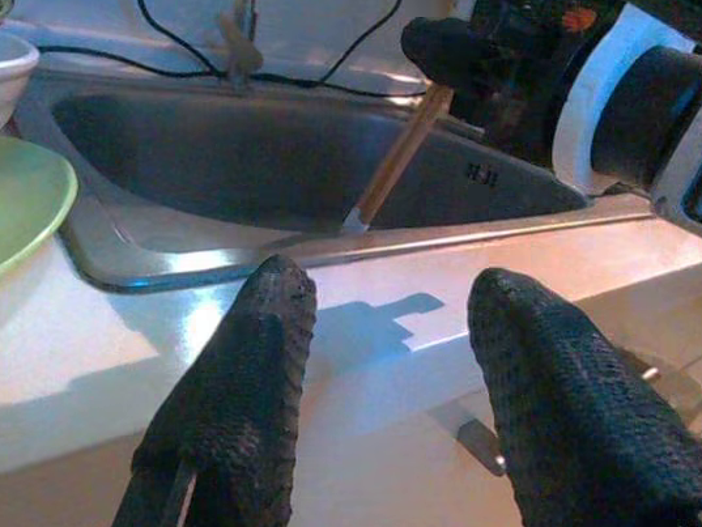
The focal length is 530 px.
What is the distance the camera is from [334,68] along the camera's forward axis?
0.75 meters

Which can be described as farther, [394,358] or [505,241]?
[505,241]

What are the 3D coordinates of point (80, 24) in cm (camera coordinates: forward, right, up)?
(54.6, -28.4, 25.2)

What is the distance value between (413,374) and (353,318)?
0.04m

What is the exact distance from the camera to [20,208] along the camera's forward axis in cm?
21.3

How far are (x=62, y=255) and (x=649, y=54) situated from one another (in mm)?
223

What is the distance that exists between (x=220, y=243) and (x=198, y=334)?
0.220ft

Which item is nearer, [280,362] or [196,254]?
[280,362]

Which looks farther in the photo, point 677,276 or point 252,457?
point 677,276

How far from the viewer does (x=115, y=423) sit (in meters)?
0.15

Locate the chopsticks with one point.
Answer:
(395, 161)

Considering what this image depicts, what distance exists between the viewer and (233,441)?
0.06 m

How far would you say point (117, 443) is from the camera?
5.78 inches

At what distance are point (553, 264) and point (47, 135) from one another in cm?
34.2

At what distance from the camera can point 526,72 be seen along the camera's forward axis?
0.574ft

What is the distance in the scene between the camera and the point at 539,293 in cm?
8.5

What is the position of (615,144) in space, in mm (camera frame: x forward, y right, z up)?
(161, 81, 37)

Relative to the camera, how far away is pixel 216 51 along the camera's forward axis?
2.042 feet
